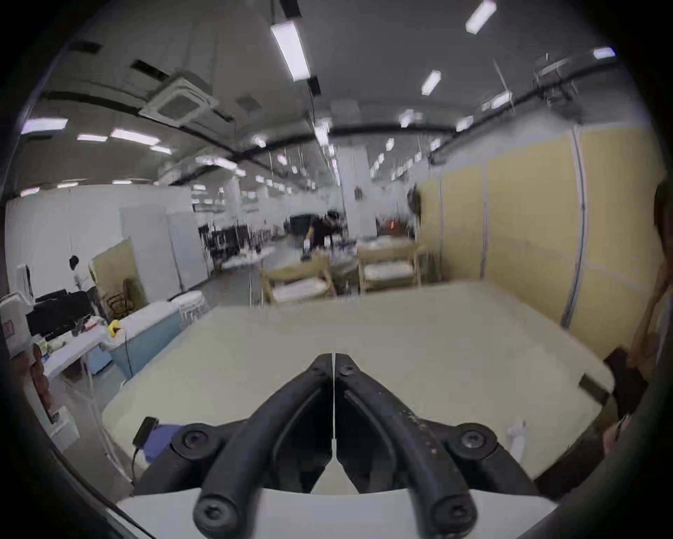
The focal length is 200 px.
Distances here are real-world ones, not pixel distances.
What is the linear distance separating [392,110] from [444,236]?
700.0cm

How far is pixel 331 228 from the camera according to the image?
354.4 cm

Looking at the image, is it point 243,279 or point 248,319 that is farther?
point 243,279

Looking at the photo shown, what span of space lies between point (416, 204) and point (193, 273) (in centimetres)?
499.1

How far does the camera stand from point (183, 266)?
3.635m

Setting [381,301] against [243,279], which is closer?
[381,301]

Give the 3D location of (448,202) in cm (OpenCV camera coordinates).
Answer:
(133.6, -80.7, 206.2)

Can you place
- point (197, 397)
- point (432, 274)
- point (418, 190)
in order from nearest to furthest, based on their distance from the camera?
point (197, 397), point (432, 274), point (418, 190)

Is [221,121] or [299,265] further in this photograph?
[221,121]

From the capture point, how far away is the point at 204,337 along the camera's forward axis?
0.922 m

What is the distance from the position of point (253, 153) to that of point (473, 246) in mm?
6876

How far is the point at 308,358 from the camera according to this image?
29.12 inches

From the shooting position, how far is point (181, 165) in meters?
5.766

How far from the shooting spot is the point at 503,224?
117.6cm

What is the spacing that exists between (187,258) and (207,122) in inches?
200.76

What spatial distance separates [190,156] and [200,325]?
8660 millimetres

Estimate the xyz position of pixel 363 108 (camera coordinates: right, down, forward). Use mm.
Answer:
(1015, -6145, 5927)

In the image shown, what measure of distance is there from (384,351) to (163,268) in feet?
14.453

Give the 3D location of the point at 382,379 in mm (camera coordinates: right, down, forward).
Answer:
(153, 361, 585)

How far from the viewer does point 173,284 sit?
328.9cm

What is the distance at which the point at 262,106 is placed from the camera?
16.092 ft

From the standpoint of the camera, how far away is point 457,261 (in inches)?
78.90

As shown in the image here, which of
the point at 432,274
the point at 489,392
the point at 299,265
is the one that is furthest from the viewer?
the point at 432,274
